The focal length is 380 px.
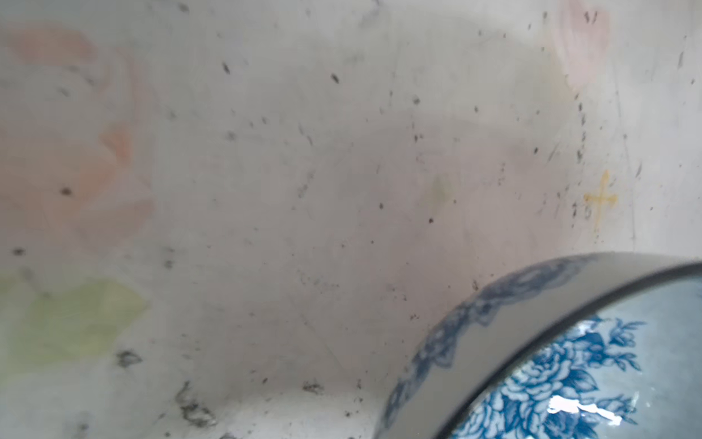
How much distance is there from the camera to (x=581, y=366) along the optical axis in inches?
4.40

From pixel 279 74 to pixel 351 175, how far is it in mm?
31

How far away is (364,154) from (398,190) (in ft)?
0.05

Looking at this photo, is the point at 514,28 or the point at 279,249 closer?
the point at 279,249

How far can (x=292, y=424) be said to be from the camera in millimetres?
116

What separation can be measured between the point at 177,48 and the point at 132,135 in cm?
2.1

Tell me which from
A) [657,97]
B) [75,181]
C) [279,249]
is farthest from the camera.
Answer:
[657,97]

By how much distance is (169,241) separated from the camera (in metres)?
0.10

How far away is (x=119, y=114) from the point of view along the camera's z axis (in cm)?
8.8

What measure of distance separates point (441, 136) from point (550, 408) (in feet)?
0.30

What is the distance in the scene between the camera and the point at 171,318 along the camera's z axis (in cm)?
9.8

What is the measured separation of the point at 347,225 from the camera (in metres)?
0.12

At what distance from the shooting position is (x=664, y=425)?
0.10 m

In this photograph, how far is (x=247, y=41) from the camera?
98 mm

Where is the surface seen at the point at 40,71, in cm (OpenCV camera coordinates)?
(-6.1, -2.7, 8.2)

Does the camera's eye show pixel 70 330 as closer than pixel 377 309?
Yes

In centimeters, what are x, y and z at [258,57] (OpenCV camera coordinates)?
(-2.3, -3.7, 9.9)

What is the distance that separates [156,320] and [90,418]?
2.6cm

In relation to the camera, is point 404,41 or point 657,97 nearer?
point 404,41

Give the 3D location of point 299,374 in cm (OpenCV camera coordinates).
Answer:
(-1.5, 4.4, 11.5)

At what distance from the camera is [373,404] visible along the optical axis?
128 millimetres

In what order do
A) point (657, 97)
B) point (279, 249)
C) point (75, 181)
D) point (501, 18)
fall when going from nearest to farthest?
point (75, 181) < point (279, 249) < point (501, 18) < point (657, 97)

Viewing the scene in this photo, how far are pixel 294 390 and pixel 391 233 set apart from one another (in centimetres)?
5.5
